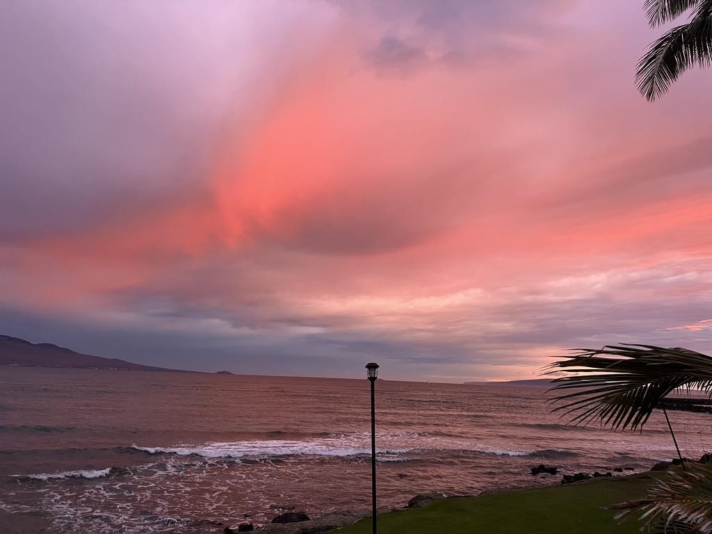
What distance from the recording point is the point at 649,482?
21562 millimetres

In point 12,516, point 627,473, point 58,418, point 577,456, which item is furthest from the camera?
point 58,418

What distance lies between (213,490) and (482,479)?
17.9 m

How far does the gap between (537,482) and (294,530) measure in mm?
17647

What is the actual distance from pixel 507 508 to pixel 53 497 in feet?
76.1

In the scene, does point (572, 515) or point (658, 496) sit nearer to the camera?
point (658, 496)

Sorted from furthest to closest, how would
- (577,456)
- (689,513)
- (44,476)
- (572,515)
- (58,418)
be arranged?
1. (58,418)
2. (577,456)
3. (44,476)
4. (572,515)
5. (689,513)

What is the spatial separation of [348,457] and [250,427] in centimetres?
2140

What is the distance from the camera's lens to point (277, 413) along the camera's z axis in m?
70.1

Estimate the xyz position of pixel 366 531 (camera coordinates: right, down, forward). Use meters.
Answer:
(0.36, 9.45, 15.44)

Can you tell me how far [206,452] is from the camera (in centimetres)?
3666

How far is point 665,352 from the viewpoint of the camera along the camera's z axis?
434 cm

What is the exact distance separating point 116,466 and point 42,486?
5.77 m

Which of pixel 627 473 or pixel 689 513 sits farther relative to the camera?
pixel 627 473

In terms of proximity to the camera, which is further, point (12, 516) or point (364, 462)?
point (364, 462)

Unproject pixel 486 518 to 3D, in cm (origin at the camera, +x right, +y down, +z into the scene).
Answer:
(472, 909, 1563)

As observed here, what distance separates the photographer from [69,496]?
2350 centimetres

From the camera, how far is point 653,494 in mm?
4059

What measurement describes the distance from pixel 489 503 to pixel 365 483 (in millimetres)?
12275

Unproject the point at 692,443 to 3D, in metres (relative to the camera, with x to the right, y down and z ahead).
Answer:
(43.93, 23.03, 56.47)

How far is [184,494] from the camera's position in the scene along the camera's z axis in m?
24.6

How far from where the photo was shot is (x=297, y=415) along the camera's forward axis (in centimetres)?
6819

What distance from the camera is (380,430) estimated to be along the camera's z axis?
175 feet
